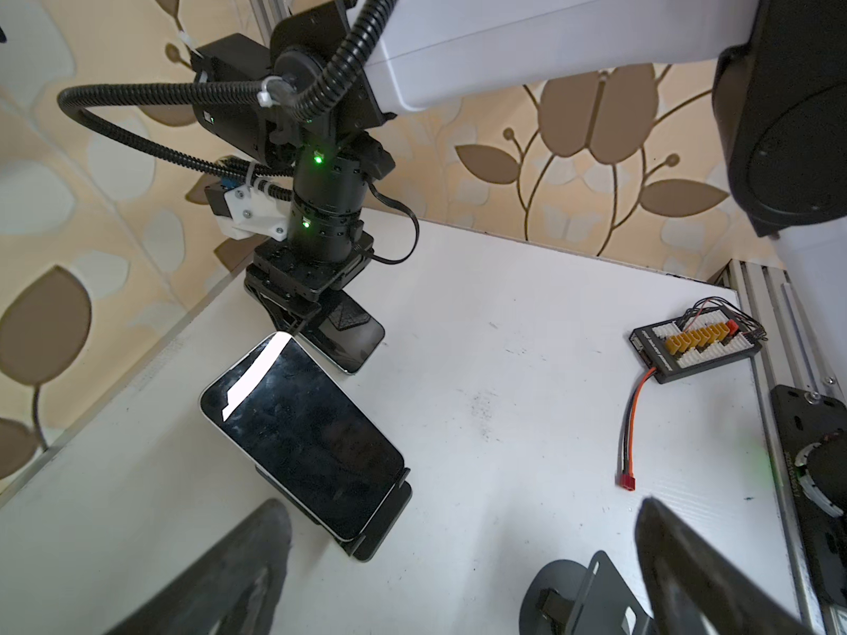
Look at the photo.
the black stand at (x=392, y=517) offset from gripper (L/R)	6.5 cm to the left
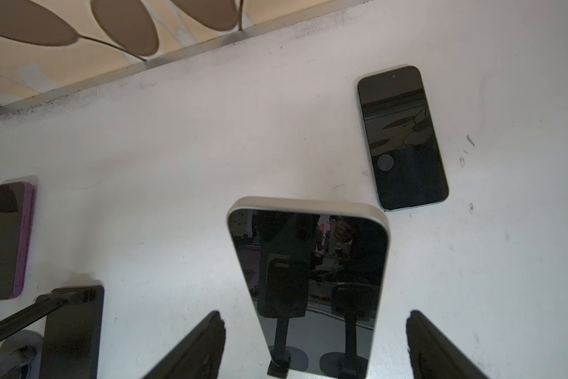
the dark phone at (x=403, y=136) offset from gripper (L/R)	9.9 cm to the right
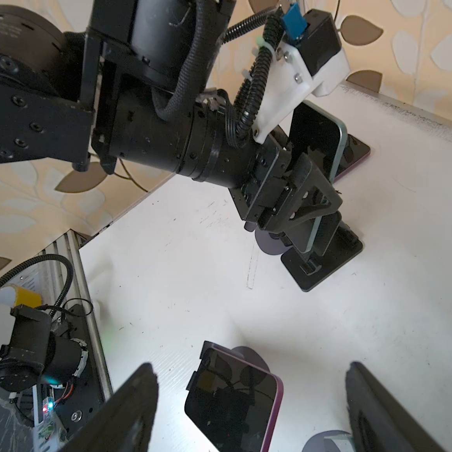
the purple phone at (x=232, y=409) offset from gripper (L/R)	1.6 cm to the left
